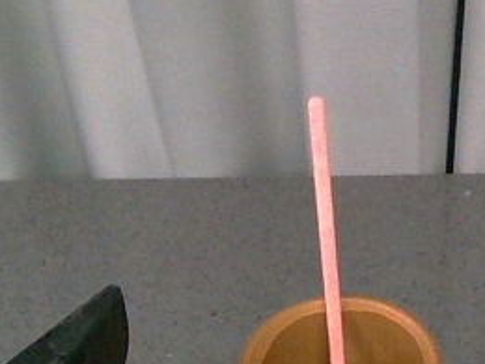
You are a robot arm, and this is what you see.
Input: Find the depth of the chopstick at [329, 265].
Output: 31.3 cm.
Input: How far from point [379, 258] is the chopstick at [329, 265]?
Output: 24.4 cm.
Input: Checking: how far is point [310, 64] from my camera right now?
Output: 59.9 cm.
Input: How far away from the viewer does point [379, 118] sit?
Output: 61.4 cm.
